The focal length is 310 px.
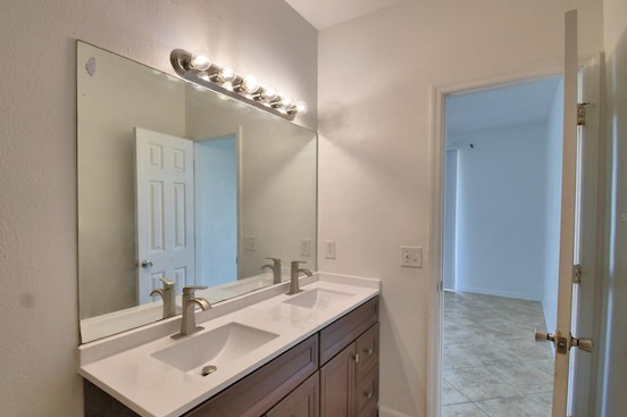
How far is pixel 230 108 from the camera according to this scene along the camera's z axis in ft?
5.39

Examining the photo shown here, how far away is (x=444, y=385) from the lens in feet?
7.82

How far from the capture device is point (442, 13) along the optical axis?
1841 mm

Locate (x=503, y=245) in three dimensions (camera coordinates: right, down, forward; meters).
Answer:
(2.80, 0.56, 4.71)

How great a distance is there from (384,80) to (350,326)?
150 cm

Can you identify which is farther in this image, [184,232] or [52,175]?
[184,232]

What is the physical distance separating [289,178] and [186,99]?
2.76 ft

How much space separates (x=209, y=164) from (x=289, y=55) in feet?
3.12

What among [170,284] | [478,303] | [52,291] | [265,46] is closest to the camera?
[52,291]

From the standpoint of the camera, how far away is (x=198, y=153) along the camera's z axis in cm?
149

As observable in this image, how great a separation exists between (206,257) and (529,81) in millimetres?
1864

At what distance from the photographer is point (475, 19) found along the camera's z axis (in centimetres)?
175

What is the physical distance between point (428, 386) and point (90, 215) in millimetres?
1937

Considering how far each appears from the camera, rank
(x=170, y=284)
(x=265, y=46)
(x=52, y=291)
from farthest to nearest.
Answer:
(x=265, y=46) > (x=170, y=284) > (x=52, y=291)

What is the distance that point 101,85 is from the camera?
1.08 meters

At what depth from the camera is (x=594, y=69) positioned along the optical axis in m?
1.47

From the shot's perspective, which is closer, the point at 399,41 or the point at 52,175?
the point at 52,175

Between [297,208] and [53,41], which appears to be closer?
[53,41]

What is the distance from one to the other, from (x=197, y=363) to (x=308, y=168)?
4.58ft

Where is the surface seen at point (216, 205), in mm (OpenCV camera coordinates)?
(-511, -16, 1594)

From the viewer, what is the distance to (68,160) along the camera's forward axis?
981 mm

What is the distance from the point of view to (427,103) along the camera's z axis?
1.85 m

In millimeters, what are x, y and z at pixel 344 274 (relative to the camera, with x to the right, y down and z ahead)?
(207, 452, 2112)
